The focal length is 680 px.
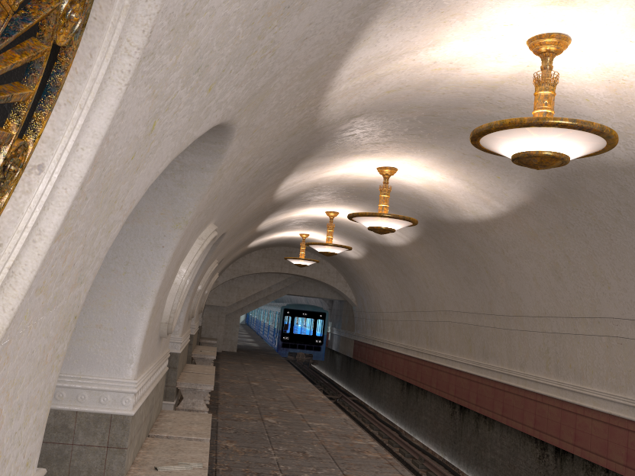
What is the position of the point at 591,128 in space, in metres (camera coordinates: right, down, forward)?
(1.78, -0.71, 4.46)

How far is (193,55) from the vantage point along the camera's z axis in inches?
83.0

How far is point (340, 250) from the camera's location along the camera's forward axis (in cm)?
1425

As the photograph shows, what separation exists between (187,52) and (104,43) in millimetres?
828

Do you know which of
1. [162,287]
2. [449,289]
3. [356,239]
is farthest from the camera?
[356,239]

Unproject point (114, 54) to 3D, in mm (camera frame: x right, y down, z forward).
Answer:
(-379, -344, 1262)

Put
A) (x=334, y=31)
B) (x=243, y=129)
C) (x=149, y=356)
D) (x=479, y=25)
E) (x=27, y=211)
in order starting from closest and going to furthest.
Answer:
(x=27, y=211) → (x=334, y=31) → (x=243, y=129) → (x=479, y=25) → (x=149, y=356)

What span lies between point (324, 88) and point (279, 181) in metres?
3.82

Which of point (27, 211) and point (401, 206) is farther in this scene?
point (401, 206)

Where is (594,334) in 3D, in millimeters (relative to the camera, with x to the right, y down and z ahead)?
(3643, 1269, 8972)

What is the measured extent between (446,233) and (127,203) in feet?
33.1

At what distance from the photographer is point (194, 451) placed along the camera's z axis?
6091 millimetres

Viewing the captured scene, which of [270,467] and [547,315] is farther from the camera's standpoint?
[547,315]

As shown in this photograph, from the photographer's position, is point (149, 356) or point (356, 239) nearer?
point (149, 356)

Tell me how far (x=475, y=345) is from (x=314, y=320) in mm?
17175

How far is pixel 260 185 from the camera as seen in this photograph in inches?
307

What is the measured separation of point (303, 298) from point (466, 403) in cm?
2575

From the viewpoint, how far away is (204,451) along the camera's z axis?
240 inches

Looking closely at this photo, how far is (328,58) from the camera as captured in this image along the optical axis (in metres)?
4.09

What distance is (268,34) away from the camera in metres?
2.79

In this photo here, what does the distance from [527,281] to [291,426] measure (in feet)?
14.2

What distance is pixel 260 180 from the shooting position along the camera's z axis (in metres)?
7.34

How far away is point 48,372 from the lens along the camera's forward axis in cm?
218
